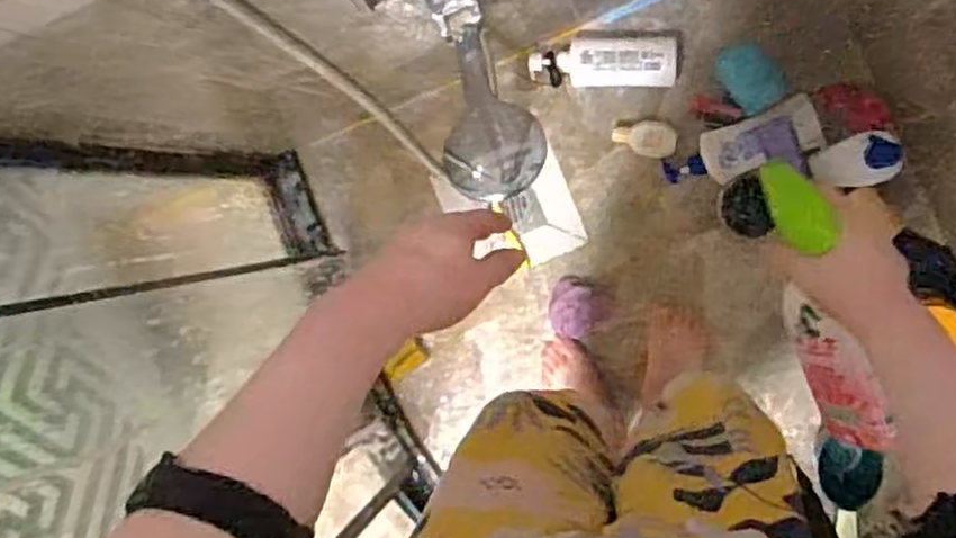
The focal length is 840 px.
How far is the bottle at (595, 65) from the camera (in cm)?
136.7
